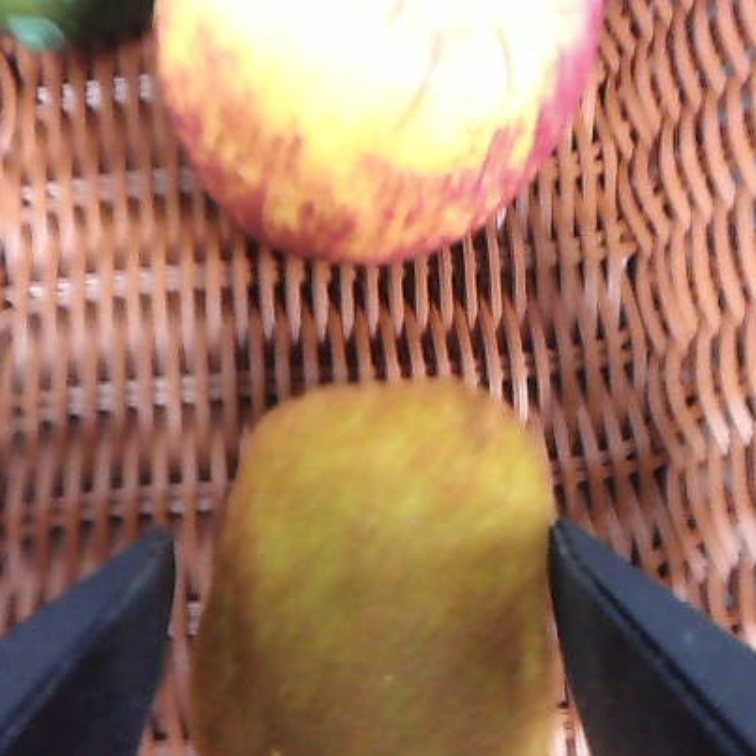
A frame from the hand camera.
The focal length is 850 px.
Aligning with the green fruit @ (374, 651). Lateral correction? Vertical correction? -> Jog 0.000 metres to the right and 0.005 metres down.
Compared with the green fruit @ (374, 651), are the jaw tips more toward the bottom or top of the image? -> The jaw tips are closer to the top edge than the green fruit @ (374, 651).
